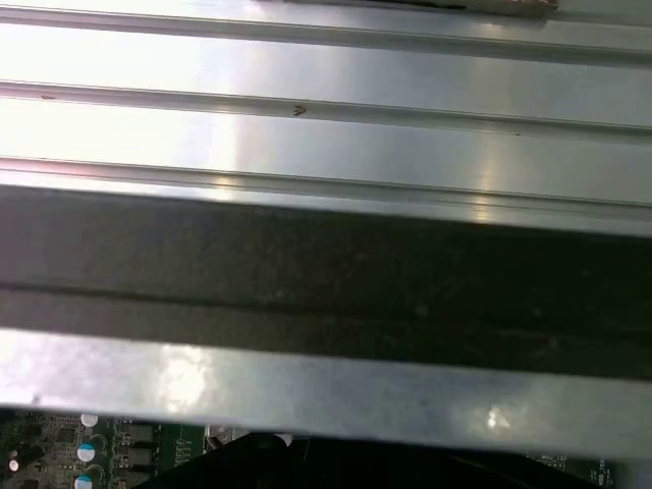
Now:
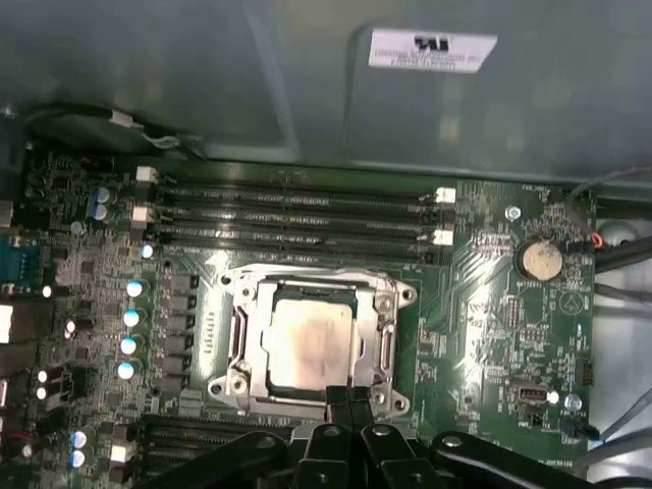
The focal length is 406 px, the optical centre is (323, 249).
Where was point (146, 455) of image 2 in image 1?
out of view
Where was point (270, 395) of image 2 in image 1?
out of view
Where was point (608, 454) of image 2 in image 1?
out of view
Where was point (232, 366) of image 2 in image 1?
out of view
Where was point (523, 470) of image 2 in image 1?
on the gripper
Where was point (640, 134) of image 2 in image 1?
out of view
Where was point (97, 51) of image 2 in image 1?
out of view
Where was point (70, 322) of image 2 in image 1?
[13, 460]
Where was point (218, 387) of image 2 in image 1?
out of view
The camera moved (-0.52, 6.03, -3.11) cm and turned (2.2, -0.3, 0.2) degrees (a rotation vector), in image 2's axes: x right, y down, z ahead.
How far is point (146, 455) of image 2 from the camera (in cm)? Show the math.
Match in image 1: out of view, so can't triangulate
Estimated depth: about 19.6 cm
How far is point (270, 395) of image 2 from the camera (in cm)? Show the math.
Match in image 1: out of view, so can't triangulate
Estimated depth: about 20.1 cm
